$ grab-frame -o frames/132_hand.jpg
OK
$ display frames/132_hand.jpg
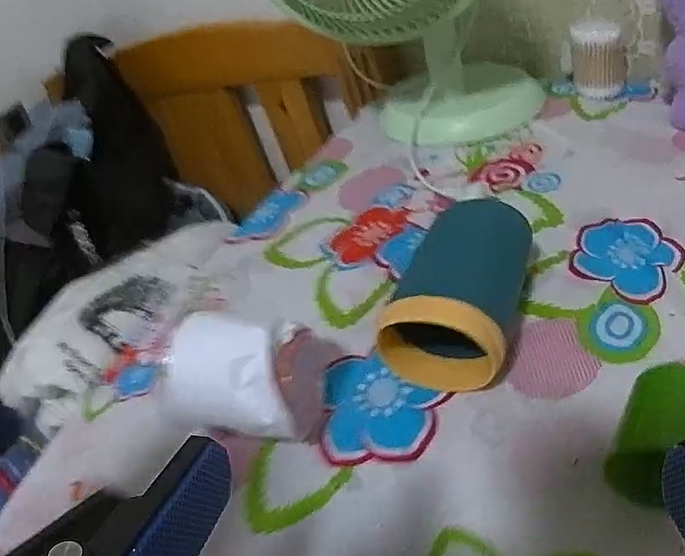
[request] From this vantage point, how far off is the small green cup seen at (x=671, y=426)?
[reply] Its depth is about 16.3 cm.
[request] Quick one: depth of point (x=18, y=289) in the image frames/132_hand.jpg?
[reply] Close to 84.1 cm.
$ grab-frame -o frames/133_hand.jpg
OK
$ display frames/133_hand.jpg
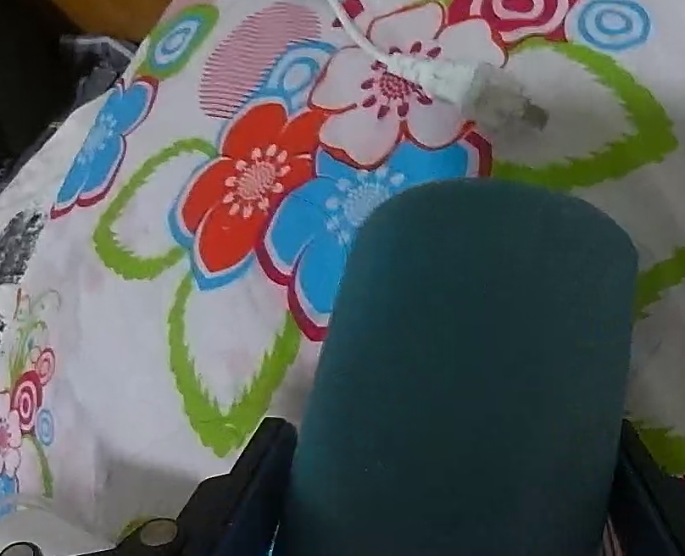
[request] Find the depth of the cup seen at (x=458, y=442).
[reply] Maybe 7.8 cm.
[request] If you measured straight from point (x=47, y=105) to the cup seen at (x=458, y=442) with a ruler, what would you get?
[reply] Best guess: 81.0 cm.
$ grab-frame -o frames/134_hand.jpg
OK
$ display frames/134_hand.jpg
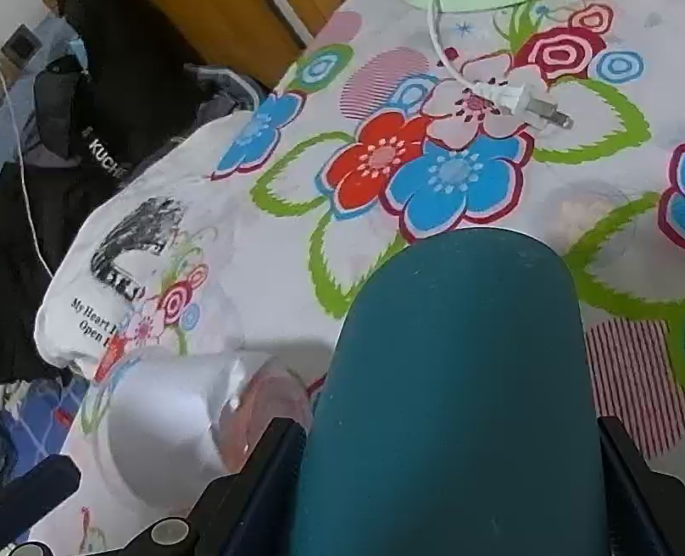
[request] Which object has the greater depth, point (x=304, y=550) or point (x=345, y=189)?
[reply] That's point (x=345, y=189).
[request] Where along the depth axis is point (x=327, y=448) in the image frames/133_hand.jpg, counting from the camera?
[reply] Its depth is about 9.0 cm.
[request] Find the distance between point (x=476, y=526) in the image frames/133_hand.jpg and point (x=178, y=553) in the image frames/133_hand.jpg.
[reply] My estimate is 4.7 cm.
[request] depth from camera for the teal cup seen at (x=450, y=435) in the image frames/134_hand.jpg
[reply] Looks like 8.1 cm.
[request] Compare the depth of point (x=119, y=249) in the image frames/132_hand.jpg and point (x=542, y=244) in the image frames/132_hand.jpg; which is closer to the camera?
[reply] Closer: point (x=542, y=244) in the image frames/132_hand.jpg
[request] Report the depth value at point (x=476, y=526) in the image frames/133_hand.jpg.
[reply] Somewhere near 7.1 cm.
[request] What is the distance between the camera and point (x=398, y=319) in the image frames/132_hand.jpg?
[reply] I'd say 24.9 cm.
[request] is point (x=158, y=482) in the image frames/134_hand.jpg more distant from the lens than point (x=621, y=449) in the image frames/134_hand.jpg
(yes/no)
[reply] Yes
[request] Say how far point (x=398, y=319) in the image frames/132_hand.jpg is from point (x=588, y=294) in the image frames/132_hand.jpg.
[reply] My estimate is 12.5 cm.
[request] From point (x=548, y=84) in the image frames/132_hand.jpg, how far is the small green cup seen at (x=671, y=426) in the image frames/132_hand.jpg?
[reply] I get 46.4 cm.
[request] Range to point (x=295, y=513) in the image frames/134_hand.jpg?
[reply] Around 9.1 cm.
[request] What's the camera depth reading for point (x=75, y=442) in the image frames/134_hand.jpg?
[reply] Maybe 31.5 cm.
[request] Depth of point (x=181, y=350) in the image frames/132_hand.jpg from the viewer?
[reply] It's 25.7 cm away.
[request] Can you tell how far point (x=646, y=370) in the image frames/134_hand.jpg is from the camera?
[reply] I'd estimate 16.4 cm.
